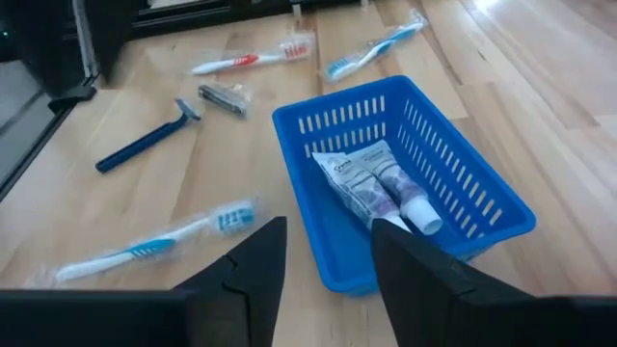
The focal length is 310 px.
<question>Splitting the image with a vertical line between the dark blue razor located at 147,144 and the red handle located at 253,58, is the red handle located at 253,58 in the right or left part?</question>
<answer>right</answer>
<question>With the camera turning rightward, would whatever is at the centre of the current view leave the shot earlier or later than the blue basket located at 482,197?</question>
<answer>earlier</answer>
<question>Suppose the red handle located at 253,58 leans over sideways onto the dark blue razor located at 147,144. Which side of the red handle located at 253,58 should be propped, right or left, camera's view?</question>
<answer>left</answer>
